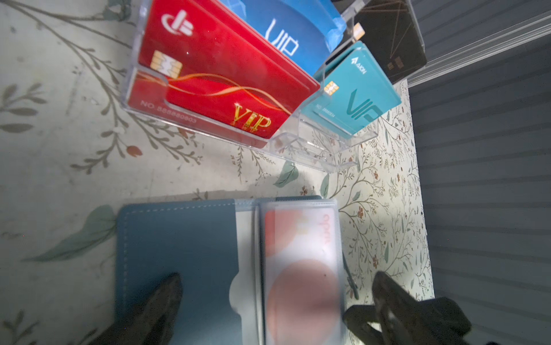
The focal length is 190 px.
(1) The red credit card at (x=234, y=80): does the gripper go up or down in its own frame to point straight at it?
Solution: Up.
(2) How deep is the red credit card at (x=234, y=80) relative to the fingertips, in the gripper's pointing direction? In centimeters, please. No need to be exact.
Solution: 5cm.
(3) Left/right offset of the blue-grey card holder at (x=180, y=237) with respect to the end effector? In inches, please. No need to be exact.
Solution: Left by 2in.
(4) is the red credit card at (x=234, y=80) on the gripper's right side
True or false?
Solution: False.
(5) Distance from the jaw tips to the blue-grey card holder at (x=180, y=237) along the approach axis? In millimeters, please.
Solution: 16mm.
